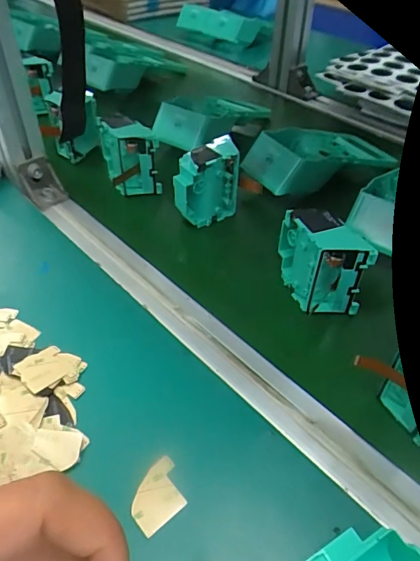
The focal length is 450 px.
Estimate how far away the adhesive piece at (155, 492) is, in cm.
27.1
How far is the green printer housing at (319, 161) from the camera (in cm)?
53.0
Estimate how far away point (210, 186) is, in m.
0.45
